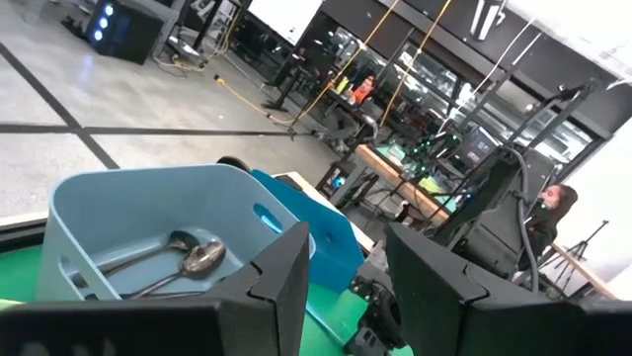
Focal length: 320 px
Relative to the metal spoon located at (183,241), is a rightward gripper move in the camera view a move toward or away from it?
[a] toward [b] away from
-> [b] away from
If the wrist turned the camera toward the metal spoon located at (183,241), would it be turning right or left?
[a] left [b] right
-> [a] left
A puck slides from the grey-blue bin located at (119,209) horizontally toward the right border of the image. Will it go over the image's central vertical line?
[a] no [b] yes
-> [b] yes
